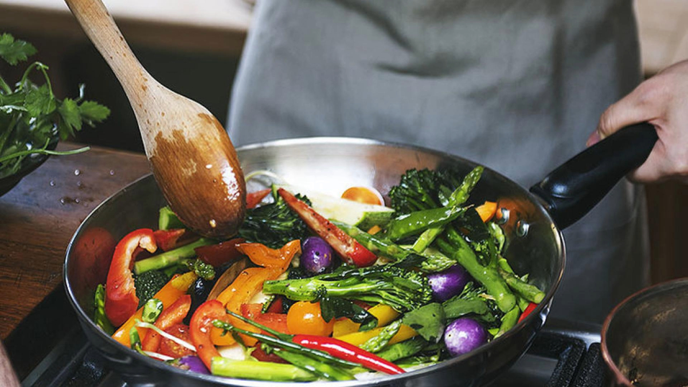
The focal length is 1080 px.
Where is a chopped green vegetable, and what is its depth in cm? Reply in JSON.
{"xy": [360, 286], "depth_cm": 60.5}
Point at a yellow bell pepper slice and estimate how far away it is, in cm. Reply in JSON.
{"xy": [164, 297], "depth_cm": 61.6}
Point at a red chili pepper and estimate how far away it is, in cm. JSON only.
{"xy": [347, 352], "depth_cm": 56.1}
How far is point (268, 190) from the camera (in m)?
0.71
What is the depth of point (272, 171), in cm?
72.4
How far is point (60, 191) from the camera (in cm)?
72.0
